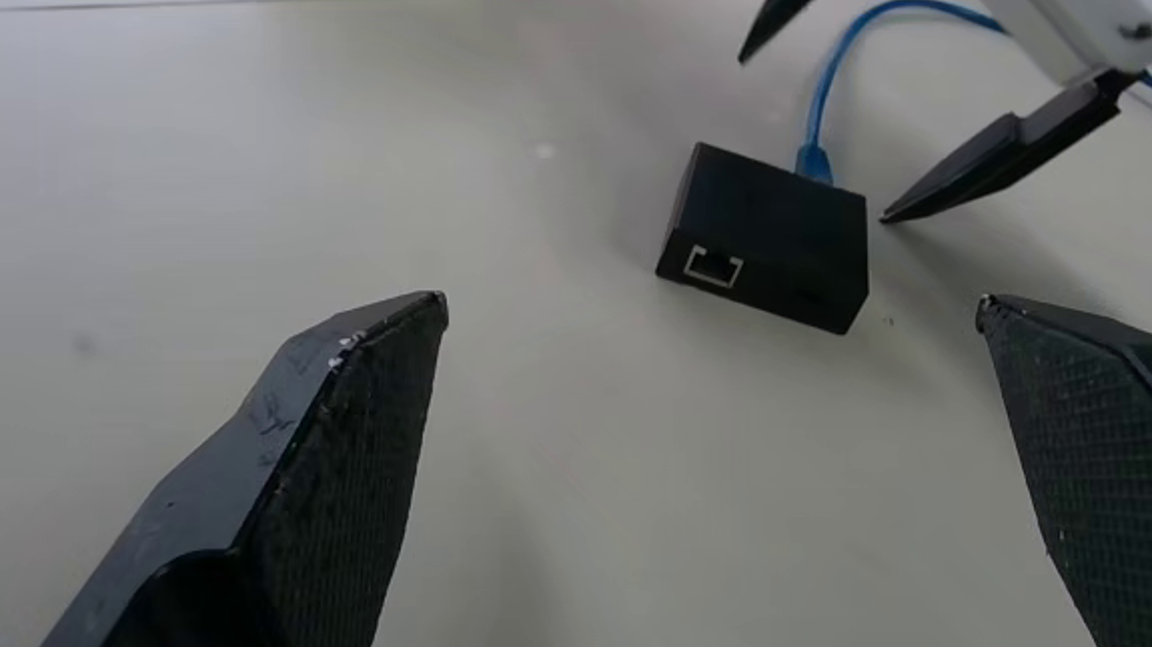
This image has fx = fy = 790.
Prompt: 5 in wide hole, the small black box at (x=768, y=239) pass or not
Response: yes

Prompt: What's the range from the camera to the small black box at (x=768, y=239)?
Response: 0.197 m.

